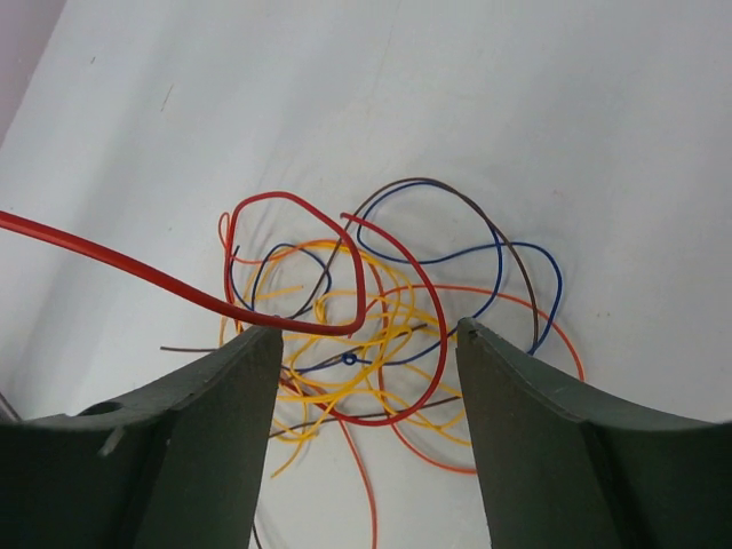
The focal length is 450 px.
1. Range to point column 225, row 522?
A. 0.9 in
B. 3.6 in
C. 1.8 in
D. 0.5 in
B
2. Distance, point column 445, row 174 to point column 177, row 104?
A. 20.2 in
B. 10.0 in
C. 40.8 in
B
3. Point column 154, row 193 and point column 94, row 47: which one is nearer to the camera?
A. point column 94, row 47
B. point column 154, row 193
B
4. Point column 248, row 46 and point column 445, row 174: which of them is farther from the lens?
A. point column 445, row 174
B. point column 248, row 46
B
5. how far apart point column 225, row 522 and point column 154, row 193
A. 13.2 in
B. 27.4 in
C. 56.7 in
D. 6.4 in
A
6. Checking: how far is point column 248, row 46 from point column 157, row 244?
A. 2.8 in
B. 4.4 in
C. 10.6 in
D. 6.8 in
D
